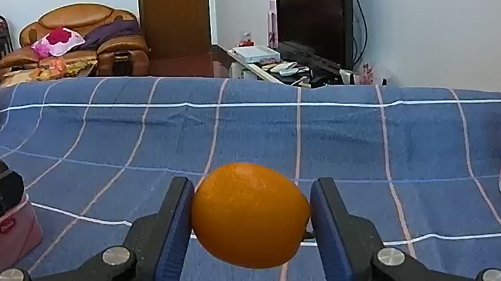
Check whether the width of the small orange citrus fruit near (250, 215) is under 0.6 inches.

no

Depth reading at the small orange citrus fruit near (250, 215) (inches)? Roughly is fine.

Relative to the camera, the small orange citrus fruit near (250, 215) sits at a depth of 4 inches.

